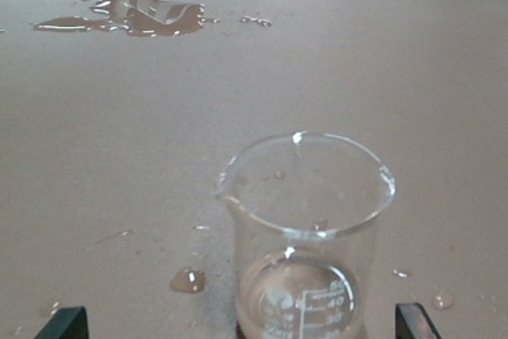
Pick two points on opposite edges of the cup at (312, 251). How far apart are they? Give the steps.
Real size ≈ 5.8 cm
Edge pixels: (234, 232), (370, 266)
Size in the image = √((370 - 234)² + (266 - 232)²) = 140 px
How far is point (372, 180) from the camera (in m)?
0.258
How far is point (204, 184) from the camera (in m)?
0.252
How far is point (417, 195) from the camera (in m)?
0.248
